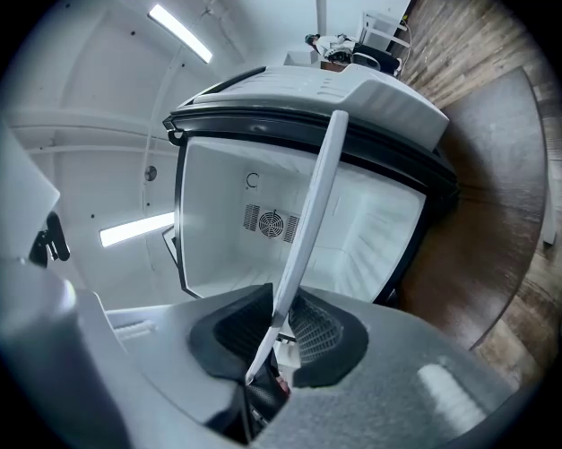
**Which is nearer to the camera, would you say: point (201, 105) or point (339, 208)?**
point (201, 105)

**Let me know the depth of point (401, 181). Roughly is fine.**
about 14 cm

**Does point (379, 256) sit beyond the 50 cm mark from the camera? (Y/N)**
N

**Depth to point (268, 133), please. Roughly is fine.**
about 14 cm

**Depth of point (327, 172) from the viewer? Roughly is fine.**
about 7 cm

